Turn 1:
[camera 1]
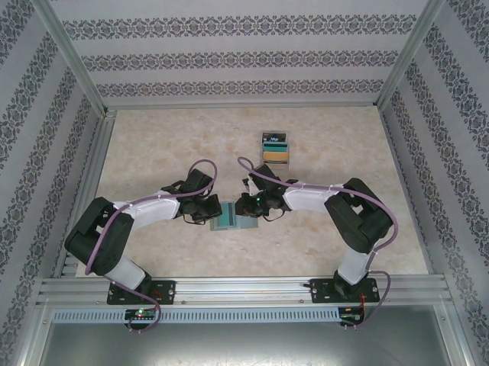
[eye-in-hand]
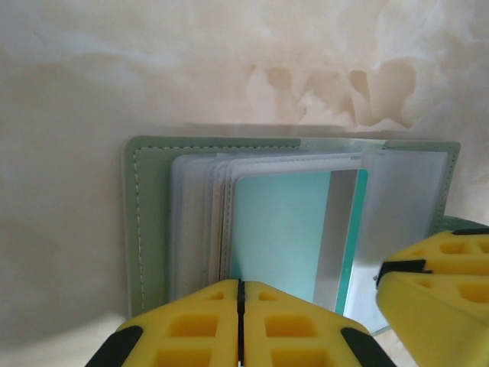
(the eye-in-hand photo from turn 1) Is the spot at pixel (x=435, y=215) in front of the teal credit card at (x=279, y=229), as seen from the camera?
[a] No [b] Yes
[a]
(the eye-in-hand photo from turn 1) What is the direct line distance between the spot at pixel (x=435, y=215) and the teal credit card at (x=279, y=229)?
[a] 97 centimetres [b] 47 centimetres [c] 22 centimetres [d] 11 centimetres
[d]
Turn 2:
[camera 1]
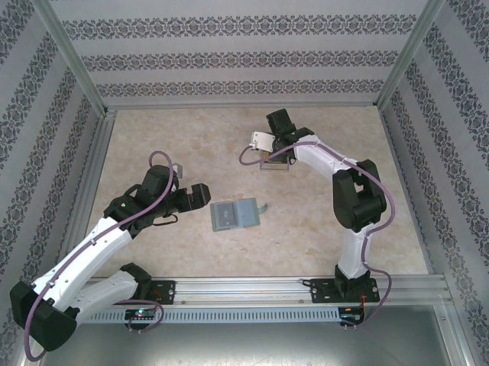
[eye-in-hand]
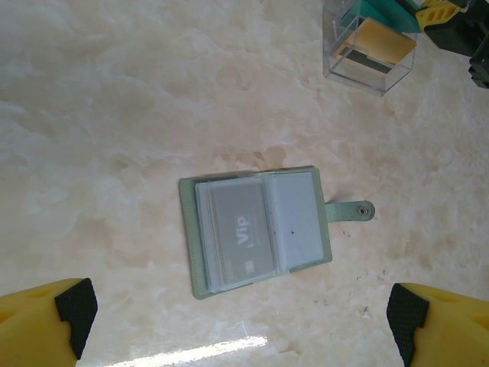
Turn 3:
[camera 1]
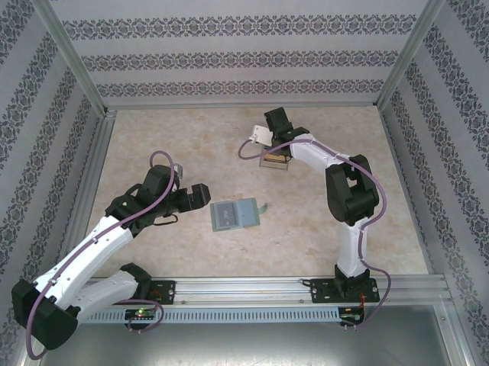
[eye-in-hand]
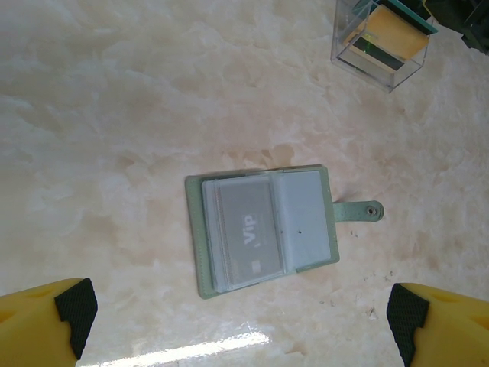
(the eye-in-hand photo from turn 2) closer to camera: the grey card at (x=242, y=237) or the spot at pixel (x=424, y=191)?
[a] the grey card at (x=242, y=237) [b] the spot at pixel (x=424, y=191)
[a]
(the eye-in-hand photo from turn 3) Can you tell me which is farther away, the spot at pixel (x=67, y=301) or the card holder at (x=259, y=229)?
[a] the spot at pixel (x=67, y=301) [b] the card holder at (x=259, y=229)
[b]
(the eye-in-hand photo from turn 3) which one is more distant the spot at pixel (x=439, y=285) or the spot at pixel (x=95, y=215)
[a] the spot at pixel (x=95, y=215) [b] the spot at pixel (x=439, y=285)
[b]
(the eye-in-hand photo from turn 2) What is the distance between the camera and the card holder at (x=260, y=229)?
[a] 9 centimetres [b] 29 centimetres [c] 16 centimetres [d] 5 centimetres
[b]
